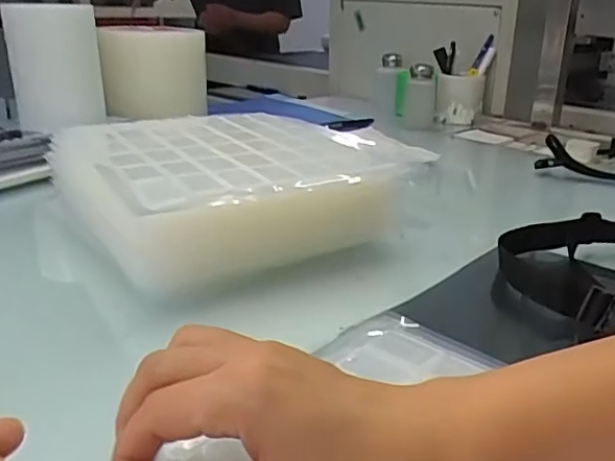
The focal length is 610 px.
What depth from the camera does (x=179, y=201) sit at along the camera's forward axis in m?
0.42

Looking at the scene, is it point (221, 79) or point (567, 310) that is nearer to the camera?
point (567, 310)

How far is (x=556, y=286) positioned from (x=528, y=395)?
236mm

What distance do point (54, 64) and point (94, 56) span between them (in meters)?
0.05

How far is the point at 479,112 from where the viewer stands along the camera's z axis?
1.19 m

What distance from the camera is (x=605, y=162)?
37.83 inches

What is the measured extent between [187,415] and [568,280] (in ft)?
1.09

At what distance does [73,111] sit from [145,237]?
0.59m

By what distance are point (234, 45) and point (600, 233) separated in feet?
7.57

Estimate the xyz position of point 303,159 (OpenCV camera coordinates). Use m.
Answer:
(-0.004, -0.063, 0.536)

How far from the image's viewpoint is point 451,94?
1.18 meters

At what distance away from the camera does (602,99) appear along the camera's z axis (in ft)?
5.90

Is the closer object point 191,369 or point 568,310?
point 191,369

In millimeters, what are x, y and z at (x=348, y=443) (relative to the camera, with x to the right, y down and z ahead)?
(15, 77, 218)

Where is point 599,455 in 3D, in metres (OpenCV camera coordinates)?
(0.120, 0.092, 0.242)

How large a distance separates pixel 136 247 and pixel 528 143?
880 mm

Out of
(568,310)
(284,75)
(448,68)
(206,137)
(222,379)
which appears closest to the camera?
(222,379)

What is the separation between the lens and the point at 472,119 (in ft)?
3.83

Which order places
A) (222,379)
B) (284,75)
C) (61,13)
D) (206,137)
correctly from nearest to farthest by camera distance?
(222,379) → (206,137) → (61,13) → (284,75)

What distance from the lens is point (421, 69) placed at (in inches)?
42.62

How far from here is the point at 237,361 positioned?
23.0 centimetres

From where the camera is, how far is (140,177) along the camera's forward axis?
464 millimetres

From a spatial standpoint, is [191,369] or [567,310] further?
[567,310]
